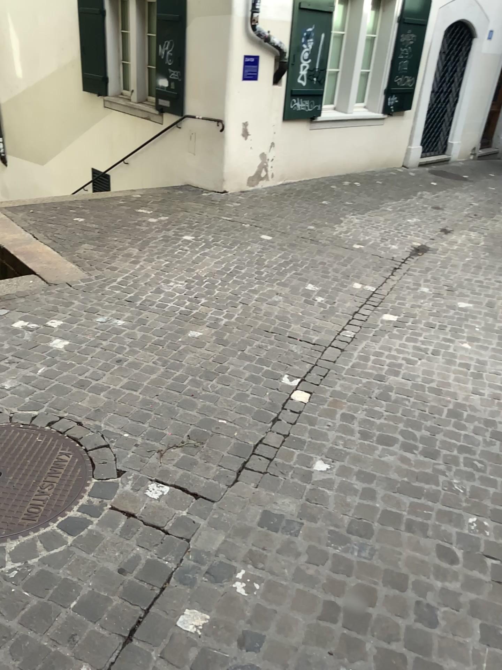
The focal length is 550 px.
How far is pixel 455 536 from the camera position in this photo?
2.16 metres

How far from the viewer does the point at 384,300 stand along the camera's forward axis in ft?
15.0

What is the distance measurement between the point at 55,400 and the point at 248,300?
1.90 metres

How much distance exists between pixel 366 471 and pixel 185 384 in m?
1.10

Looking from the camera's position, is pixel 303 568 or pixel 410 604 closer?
pixel 410 604

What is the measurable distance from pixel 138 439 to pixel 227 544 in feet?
2.42

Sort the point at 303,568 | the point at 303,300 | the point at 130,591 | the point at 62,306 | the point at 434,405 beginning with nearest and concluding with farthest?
the point at 130,591 < the point at 303,568 < the point at 434,405 < the point at 62,306 < the point at 303,300

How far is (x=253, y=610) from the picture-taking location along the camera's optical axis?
178cm

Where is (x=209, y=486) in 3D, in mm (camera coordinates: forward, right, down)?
(2340, -172, 671)

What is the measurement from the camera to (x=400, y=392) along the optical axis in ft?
10.6

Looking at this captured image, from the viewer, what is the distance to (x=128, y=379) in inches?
121

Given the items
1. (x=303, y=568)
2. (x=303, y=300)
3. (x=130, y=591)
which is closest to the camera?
(x=130, y=591)

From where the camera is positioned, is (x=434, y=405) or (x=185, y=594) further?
(x=434, y=405)

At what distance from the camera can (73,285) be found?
4305 mm

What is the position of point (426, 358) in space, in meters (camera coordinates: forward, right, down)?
(3.66, 1.16, 0.20)

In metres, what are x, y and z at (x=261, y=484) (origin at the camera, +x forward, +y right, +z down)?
(2.39, 0.05, 0.67)

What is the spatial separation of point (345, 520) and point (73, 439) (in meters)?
1.25

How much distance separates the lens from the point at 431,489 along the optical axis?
2418 mm

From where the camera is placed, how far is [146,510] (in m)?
2.15

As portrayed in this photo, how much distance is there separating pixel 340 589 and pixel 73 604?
0.87m

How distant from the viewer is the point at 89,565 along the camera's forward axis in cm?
187

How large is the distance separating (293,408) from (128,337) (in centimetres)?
121

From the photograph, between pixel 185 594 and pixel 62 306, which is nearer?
pixel 185 594
